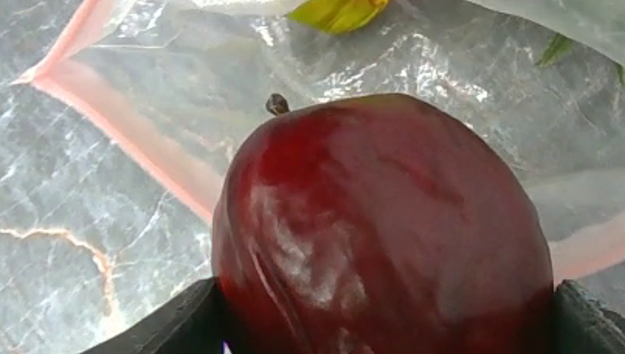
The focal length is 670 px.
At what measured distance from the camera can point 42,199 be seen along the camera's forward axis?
28.4 centimetres

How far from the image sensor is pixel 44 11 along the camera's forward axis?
0.316 metres

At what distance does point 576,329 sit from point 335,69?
18.4 cm

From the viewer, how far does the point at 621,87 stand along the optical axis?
259 millimetres

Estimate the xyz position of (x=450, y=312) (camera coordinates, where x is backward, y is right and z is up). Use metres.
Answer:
(-0.116, 0.025, -0.024)

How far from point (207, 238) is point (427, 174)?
156mm

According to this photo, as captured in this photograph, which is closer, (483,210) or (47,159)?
(483,210)

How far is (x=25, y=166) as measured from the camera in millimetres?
290

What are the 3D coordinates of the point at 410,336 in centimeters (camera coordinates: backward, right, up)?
(-11.5, 1.7, -2.8)

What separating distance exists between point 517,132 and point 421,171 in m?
0.149

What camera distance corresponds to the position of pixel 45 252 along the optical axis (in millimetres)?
276

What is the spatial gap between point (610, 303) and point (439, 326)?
14.6 centimetres

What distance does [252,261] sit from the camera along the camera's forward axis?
0.126 meters

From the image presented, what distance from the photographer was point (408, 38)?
28.1cm

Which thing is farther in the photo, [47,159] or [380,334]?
[47,159]

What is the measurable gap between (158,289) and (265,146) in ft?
0.481

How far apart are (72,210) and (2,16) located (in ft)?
0.328

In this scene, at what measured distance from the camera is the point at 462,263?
0.391 ft

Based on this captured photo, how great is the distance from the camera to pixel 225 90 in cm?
28.7

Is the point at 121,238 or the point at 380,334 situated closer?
the point at 380,334

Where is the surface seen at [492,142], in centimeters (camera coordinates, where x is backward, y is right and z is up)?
(-26.1, 7.2, 1.4)
